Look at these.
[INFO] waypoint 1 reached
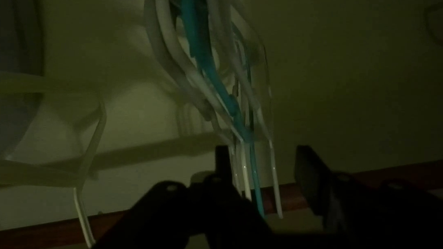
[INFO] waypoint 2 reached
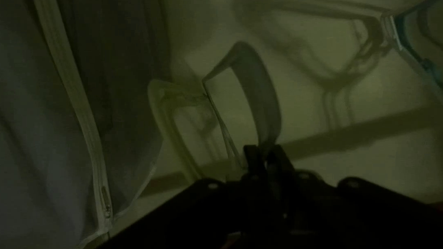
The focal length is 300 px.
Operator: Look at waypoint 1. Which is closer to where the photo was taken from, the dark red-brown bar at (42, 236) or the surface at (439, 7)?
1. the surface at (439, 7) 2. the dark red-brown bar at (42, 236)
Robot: 2
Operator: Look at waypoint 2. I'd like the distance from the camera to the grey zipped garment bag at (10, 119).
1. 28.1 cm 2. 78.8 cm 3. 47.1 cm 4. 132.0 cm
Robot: 1
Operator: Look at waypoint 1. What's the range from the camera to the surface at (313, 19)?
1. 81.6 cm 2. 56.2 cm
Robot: 2
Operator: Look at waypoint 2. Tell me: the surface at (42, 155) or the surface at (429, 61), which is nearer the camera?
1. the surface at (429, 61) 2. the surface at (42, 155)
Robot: 2
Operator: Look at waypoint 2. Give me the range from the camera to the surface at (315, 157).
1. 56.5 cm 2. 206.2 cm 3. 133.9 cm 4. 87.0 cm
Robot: 1
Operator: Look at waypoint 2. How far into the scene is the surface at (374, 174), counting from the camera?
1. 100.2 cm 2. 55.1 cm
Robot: 2
